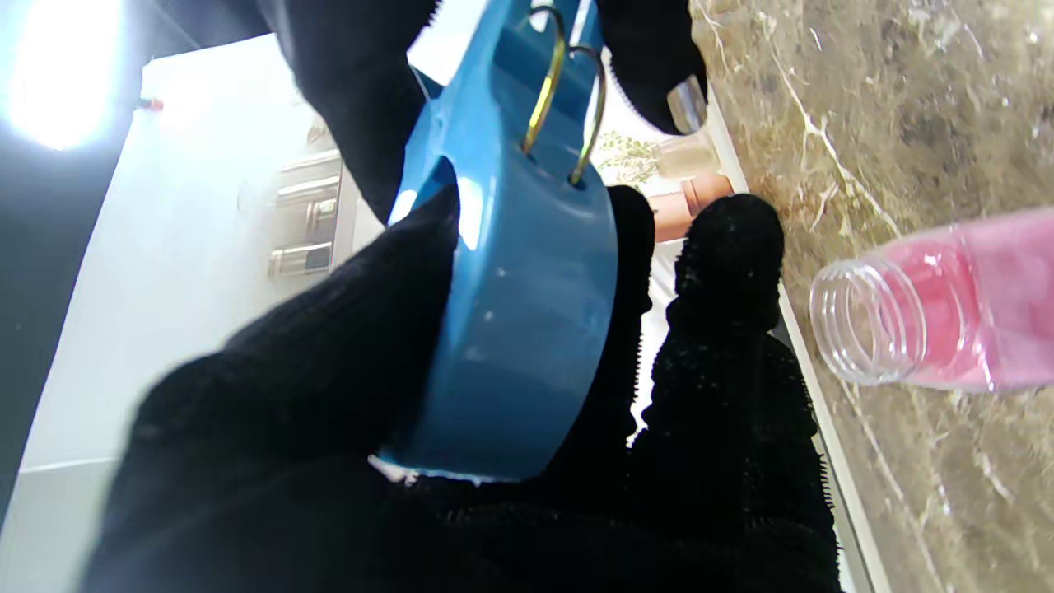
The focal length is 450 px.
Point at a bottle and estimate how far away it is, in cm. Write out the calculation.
Location: (931, 305)
Edges: (931, 229), (931, 388)
Size in pixels = 388 - 229 = 159 px
Actual size ~ 5.7 cm
Depth = focal length * actual size / size in pixels = 450 * 5.7 / 159 = 16.1 cm
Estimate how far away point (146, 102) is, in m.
1.018
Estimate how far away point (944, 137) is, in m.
0.263
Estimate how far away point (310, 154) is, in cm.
83.4
